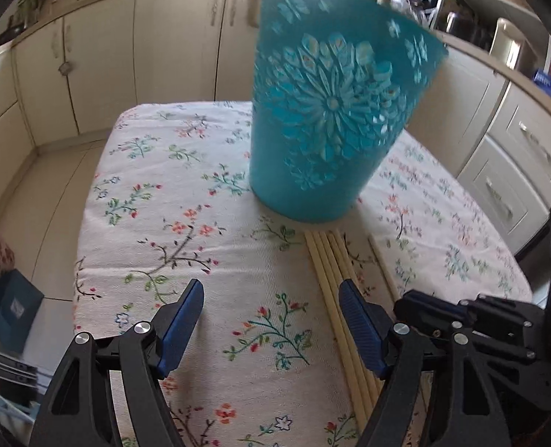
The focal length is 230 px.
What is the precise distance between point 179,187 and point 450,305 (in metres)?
0.224

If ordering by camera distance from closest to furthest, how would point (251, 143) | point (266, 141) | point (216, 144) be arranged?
point (266, 141)
point (251, 143)
point (216, 144)

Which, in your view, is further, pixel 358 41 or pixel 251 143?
pixel 251 143

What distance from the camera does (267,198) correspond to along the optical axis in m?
0.177

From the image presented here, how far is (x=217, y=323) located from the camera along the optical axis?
0.377ft

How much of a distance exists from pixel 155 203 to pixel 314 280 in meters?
0.131

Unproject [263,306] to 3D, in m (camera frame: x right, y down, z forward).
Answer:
(-0.007, 0.049, 0.128)

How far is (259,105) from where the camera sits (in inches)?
5.10

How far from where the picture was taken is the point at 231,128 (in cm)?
24.7

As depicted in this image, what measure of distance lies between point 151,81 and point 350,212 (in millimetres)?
987

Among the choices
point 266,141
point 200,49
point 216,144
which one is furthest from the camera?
point 200,49

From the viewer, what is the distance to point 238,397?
0.090m

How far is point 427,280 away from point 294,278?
0.404ft

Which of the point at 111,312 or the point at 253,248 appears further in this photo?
the point at 253,248

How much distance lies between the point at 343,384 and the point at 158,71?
1075 mm

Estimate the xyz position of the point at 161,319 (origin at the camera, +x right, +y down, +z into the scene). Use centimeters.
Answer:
(-4.6, 3.9, 7.8)

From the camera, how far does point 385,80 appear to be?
0.273 feet

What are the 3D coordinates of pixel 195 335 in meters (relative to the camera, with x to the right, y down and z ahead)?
(-0.044, 0.061, 0.107)

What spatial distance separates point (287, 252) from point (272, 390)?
0.302 feet

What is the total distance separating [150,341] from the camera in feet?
0.215

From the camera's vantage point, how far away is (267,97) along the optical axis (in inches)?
4.67

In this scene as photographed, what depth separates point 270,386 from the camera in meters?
0.097

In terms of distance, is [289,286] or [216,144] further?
[216,144]
